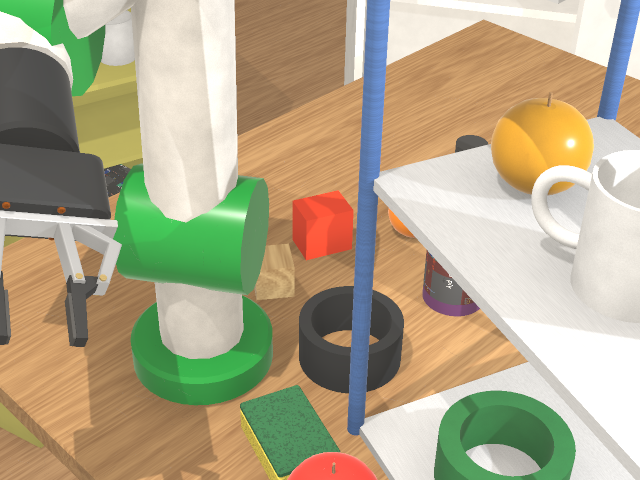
Question: Tell me the distance between the camera and the mug @ 602,232.
Answer: Approximately 587 mm

Question: Which one is more in the foreground, the sponge @ 284,431 or the block @ 276,273?
Answer: The sponge

Question: Pixel 440,462 or pixel 611,316, which one's closer?
Answer: Pixel 611,316

Question: does the camera sit more than 400 mm from pixel 327,426
Return a boolean.
Answer: True

Question: Is pixel 471,272 more remote from the camera than pixel 363,360? Return a boolean.
Answer: False

Question: At what distance from the camera does pixel 621,385 appear?
Answer: Approximately 565 mm

Question: Distance of pixel 137,119 from camera < 1000 mm? Return a boolean.
Answer: False

